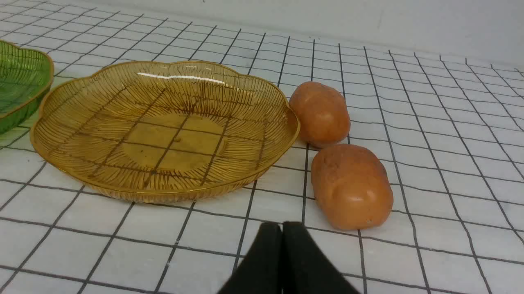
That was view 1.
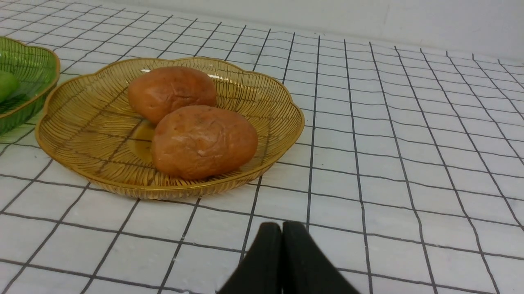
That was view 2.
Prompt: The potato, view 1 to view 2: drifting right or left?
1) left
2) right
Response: 1

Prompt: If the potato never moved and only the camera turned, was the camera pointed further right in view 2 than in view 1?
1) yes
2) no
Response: 1

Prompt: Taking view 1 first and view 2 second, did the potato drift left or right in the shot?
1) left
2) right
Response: 1

